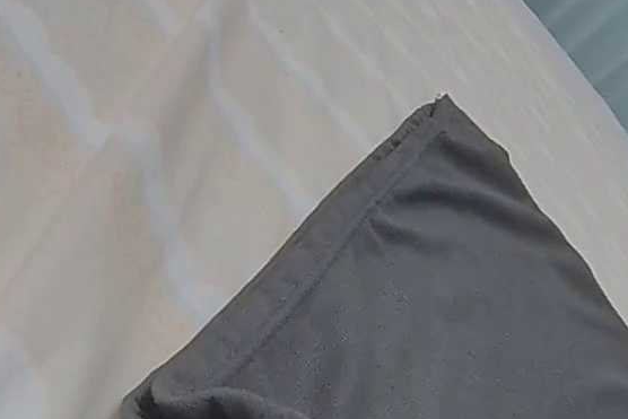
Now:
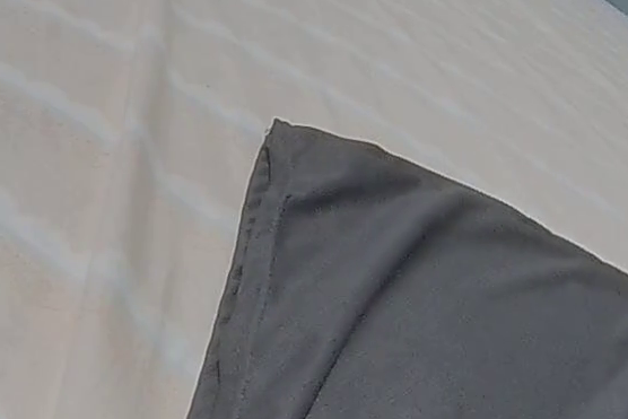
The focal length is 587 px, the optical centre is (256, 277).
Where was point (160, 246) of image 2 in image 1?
[194, 151]
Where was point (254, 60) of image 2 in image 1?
[330, 31]
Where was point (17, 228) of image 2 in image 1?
[41, 63]
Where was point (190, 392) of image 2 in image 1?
[181, 319]
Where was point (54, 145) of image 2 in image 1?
[110, 6]
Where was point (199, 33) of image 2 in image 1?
out of view
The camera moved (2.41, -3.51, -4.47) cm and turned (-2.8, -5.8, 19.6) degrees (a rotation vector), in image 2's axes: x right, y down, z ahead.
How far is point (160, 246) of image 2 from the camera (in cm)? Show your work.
Same point in image 1: (194, 151)
Lens distortion: small
Without the rotation = (194, 151) rotated by (2.8, 5.8, -19.6) degrees = (209, 141)
Disparity in y = 141 - 246 = -105 px
Pixels from centre = 141 - 277 = -136 px
Depth = (focal length * move down - pixels from centre * move ahead) / disparity = (587 * (-3.51) - (-136) * (-4.47)) / (-105) = (-2060.37 - 607.92) / (-105) = -2668.29 / (-105) = 25.4 cm
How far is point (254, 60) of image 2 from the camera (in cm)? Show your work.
Same point in image 1: (330, 31)
Lens distortion: too large to triangulate
Depth by eye: about 37.8 cm
